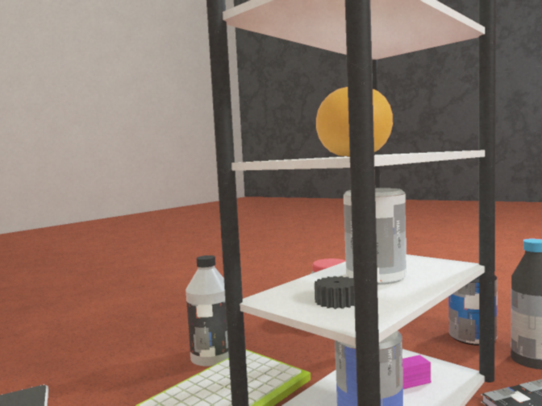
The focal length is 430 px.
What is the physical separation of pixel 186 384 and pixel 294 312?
246 millimetres

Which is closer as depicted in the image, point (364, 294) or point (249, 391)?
point (364, 294)

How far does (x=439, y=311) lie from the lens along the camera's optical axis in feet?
2.773

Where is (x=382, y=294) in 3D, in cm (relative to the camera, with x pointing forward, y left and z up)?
(47.4, -12.4, -10.1)

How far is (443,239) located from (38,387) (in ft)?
4.316

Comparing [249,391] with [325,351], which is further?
[325,351]

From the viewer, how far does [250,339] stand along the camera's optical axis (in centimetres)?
76.1

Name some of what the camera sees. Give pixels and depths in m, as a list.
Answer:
- gear (334, 292): 0.434 m
- block (416, 371): 0.562 m
- bottle (535, 308): 0.598 m

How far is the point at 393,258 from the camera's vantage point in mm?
503

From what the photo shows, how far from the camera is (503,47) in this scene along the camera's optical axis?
2421mm

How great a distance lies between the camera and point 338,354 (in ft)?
1.547

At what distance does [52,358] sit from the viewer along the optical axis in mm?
730

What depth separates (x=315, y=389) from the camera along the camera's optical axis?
0.571 m

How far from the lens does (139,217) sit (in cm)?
264.9

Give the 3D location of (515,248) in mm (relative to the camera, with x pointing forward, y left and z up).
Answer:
(1334, -766, -142)

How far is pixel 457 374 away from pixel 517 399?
8.3cm

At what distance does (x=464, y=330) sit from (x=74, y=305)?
2.719ft
